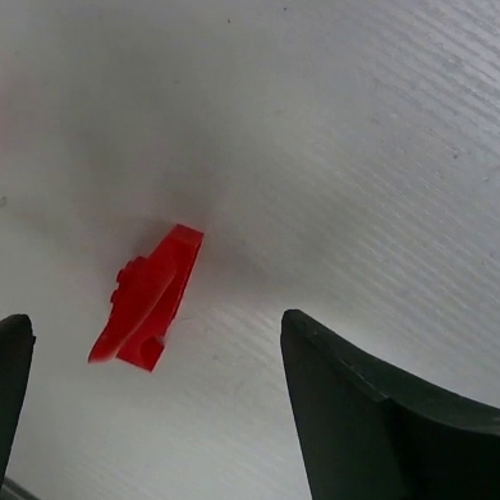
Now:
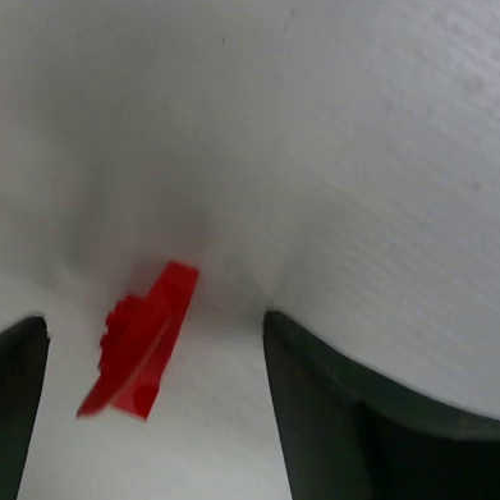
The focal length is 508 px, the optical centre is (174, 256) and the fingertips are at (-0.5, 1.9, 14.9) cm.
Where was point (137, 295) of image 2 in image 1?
[145, 256]
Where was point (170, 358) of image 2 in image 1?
[175, 315]
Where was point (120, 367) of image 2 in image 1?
[127, 322]
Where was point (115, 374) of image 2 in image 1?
[122, 327]
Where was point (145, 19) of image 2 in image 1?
[158, 6]
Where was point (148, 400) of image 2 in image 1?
[154, 354]
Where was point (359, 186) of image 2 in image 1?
[350, 156]
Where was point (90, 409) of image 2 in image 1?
[98, 357]
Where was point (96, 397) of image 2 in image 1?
[104, 346]
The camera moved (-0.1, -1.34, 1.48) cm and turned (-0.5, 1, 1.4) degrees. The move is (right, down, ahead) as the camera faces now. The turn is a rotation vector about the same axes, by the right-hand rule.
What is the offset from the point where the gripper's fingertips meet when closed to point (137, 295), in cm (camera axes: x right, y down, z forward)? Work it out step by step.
Same point in image 1: (145, 256)
Lens distortion: small
Corrected for the turn = (145, 256) rotated by (0.5, -1, -1.4) degrees = (136, 252)
Parallax in y = 252 - 295 = -43 px
Pixels from centre = 252 - 256 = -4 px
Depth = (focal length * move down - pixels from centre * move ahead) / parallax = (508 * (-1.34) - (-4) * 1.48) / (-43) = (-680.72 - (-5.92)) / (-43) = -674.8 / (-43) = 15.7 cm
Right of the camera = (x - centre x) * depth / focal length = (137 - 174) * 15.7 / 508 = -1.1 cm
Down from the camera = (y - centre y) * depth / focal length = (295 - 256) * 15.7 / 508 = 1.2 cm
From the fingertips = (right, down, depth) - fingertips = (-1.1, 1.2, 15.7) - (-0.5, 1.9, 14.9) = (-0.6, -0.7, 0.8) cm
Between the fingers? maybe
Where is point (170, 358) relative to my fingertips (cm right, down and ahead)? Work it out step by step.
Same point in image 1: (175, 315)
Lens distortion: small
Corrected for the turn = (175, 315) rotated by (0.5, -1, -1.4) degrees = (168, 311)
Parallax in y = 311 - 358 = -47 px
Pixels from centre = 311 - 256 = 55 px
Depth = (focal length * move down - pixels from centre * move ahead) / parallax = (508 * (-1.34) - 55 * 1.48) / (-47) = (-680.72 - 81.4) / (-47) = -762.12 / (-47) = 16.2 cm
Right of the camera = (x - centre x) * depth / focal length = (170 - 174) * 16.2 / 508 = -0.1 cm
Down from the camera = (y - centre y) * depth / focal length = (358 - 256) * 16.2 / 508 = 3.3 cm
From the fingertips = (right, down, depth) - fingertips = (-0.1, 3.3, 16.2) - (-0.5, 1.9, 14.9) = (0.4, 1.4, 1.3) cm
Between the fingers? no
